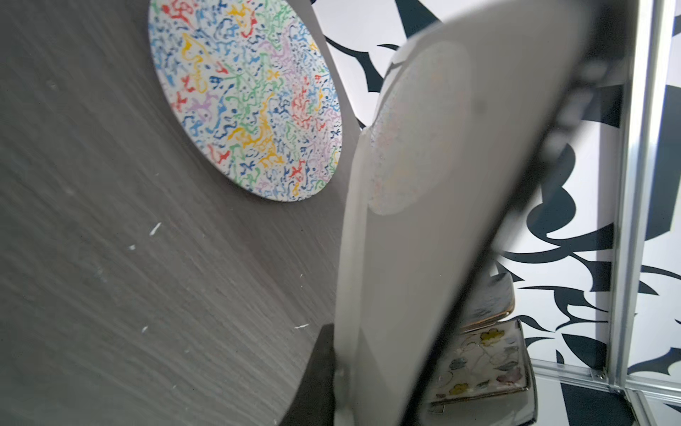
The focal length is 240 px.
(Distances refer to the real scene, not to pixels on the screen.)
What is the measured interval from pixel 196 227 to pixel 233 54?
0.174m

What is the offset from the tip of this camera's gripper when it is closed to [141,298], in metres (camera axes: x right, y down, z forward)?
(-0.149, 0.013, 0.077)

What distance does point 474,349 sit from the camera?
0.473m

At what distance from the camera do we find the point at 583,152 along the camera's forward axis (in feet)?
1.316

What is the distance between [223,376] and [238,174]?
17.2cm

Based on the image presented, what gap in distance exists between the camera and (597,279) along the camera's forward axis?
0.519 meters

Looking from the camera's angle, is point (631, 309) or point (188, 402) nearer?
point (188, 402)

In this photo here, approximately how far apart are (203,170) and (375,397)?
0.224m

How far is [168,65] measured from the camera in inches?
7.74

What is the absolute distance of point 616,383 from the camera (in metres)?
0.622

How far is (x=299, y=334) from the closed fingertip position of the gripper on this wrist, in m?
0.225

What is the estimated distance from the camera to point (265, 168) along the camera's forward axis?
0.271m

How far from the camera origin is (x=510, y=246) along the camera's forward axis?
55.4 cm

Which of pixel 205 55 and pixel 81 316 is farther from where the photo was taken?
pixel 205 55

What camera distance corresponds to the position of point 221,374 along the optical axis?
8.26 inches

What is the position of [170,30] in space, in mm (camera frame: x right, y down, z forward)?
(-152, -137, 201)

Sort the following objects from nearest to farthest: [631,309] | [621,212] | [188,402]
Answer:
[188,402] < [621,212] < [631,309]

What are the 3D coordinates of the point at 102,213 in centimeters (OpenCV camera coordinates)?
(-16.7, 0.6, 16.1)

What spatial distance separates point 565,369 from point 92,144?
1085 millimetres

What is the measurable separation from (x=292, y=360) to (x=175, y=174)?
22.1cm

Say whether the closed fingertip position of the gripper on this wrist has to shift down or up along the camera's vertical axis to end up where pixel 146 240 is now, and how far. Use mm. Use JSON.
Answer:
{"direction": "up", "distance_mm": 25}

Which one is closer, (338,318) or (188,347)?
(338,318)

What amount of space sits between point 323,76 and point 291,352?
36.7 cm

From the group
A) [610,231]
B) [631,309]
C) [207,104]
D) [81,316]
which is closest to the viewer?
[81,316]

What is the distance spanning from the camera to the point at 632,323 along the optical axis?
0.509 metres

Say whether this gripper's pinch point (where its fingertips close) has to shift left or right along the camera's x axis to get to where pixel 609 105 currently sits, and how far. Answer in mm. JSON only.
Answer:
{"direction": "right", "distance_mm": 390}

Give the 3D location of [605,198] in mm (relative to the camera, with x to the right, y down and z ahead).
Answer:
(461, -8, 427)
